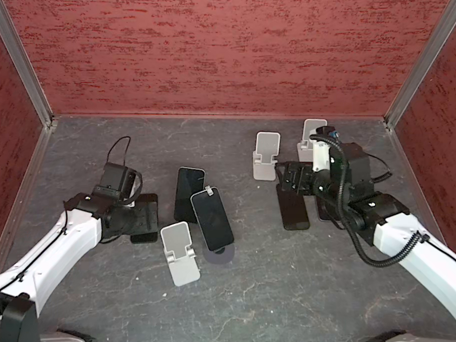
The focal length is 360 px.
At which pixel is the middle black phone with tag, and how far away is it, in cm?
(293, 208), 101.4 cm
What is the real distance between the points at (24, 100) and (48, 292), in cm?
81.9
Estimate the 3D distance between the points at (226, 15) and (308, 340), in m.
0.824
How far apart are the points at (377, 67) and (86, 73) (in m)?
0.895
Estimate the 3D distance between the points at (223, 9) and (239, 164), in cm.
44.9
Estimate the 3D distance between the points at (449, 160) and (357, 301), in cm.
47.1
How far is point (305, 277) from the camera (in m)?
0.891
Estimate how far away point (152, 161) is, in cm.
112.3
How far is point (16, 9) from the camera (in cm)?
97.2
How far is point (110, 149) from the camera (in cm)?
114.8
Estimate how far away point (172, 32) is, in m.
1.012
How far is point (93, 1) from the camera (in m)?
0.944
